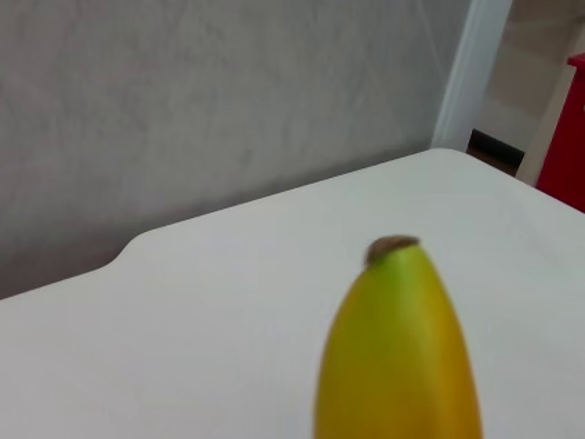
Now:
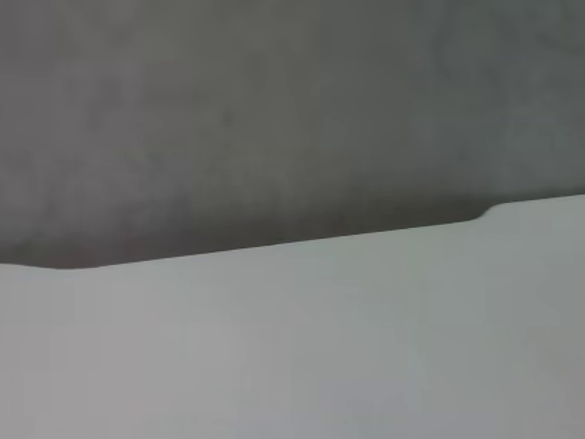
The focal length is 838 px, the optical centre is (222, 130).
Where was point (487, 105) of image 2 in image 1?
[120, 132]
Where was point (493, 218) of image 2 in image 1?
[125, 258]
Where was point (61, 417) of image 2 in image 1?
out of view
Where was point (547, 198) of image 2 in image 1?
[194, 210]
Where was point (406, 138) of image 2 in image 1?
[20, 181]
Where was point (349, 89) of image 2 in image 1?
out of view
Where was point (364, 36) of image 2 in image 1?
out of view
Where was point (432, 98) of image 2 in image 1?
[50, 134]
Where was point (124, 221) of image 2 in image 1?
out of view
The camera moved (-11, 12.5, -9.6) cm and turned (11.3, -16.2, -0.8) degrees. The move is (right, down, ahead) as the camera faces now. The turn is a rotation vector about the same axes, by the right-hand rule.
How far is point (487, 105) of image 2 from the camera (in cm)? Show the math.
In image 1: (120, 132)
Lens distortion: small
Without the rotation = (120, 132) rotated by (-11.3, 16.2, 0.8) degrees = (359, 301)
Disparity in y = 301 - 105 = 196 px
Pixels from centre = 301 - 130 = 171 px
Depth = (focal length · move down - pixels from centre · move ahead) / disparity = (838 · 12.5 - 171 · (-9.6)) / 196 = (10475 - (-1641.6)) / 196 = 12116.6 / 196 = 61.8 cm
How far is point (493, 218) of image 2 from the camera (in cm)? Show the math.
In image 1: (125, 258)
Lens distortion: small
Without the rotation = (125, 258) rotated by (-11.3, 16.2, 0.8) degrees = (363, 438)
Disparity in y = 438 - 218 = 220 px
Pixels from centre = 438 - 130 = 308 px
Depth = (focal length · move down - pixels from centre · move ahead) / disparity = (838 · 12.5 - 308 · (-9.6)) / 220 = (10475 - (-2956.8)) / 220 = 13431.8 / 220 = 61.1 cm
